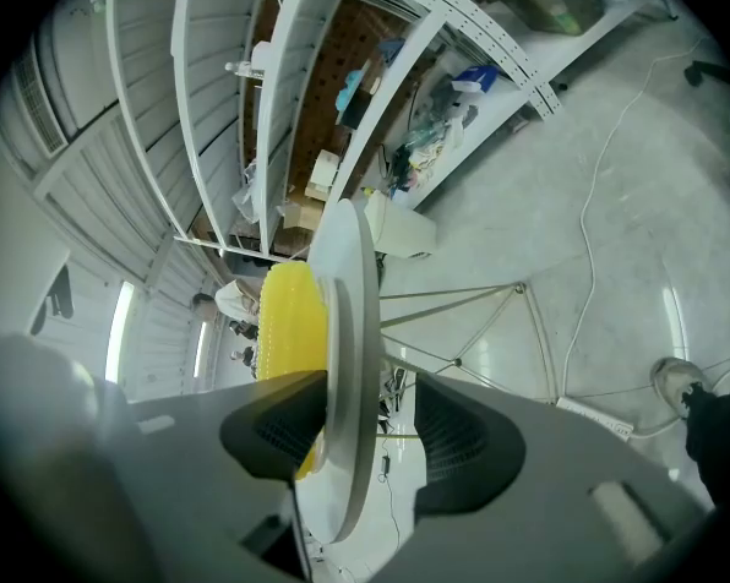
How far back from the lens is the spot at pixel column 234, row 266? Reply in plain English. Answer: The spot at pixel column 234, row 266 has a depth from the camera of 2.197 metres.
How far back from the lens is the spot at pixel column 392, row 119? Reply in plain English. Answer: The spot at pixel column 392, row 119 has a depth from the camera of 0.929 metres.
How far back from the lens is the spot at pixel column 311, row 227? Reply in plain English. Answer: The spot at pixel column 311, row 227 has a depth from the camera of 1.256 metres.
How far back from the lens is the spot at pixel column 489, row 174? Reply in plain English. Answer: The spot at pixel column 489, row 174 has a depth from the camera of 0.646 metres.
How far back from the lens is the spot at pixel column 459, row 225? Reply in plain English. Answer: The spot at pixel column 459, row 225 has a depth from the camera of 0.796 metres.
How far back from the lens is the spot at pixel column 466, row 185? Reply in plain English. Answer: The spot at pixel column 466, row 185 has a depth from the camera of 0.773 metres.
